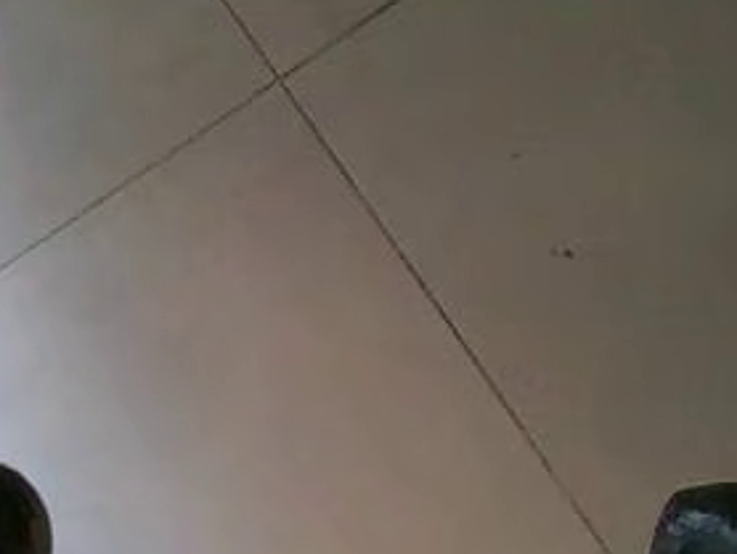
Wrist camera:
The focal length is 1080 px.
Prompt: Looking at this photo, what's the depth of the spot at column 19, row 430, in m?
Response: roughly 0.646 m

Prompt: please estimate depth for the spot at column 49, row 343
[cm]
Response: roughly 65.7 cm

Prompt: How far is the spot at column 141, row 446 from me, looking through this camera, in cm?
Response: roughly 64.9 cm

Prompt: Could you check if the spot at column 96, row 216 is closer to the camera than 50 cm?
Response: no

